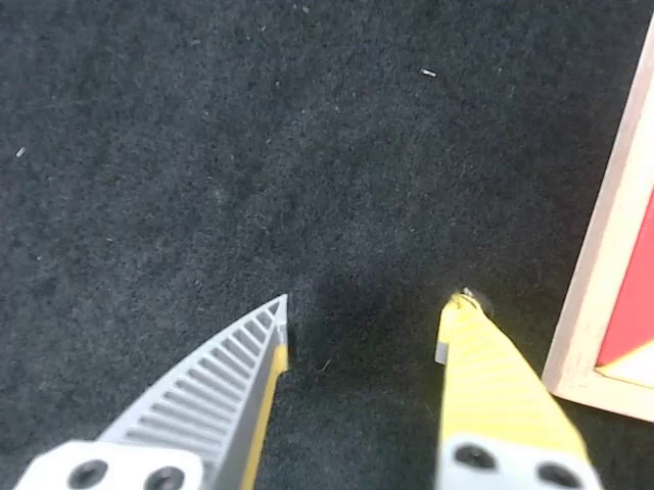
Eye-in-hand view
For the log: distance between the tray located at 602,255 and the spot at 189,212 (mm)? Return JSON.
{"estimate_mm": 120}
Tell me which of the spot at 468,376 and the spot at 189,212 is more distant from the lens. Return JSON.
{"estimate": "spot at 189,212"}
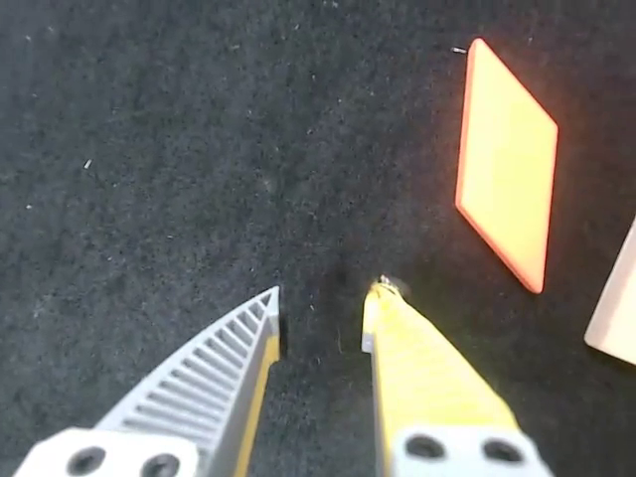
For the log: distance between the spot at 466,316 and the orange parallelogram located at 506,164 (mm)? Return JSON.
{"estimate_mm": 46}
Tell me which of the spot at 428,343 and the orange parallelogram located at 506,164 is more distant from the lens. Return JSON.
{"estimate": "orange parallelogram located at 506,164"}
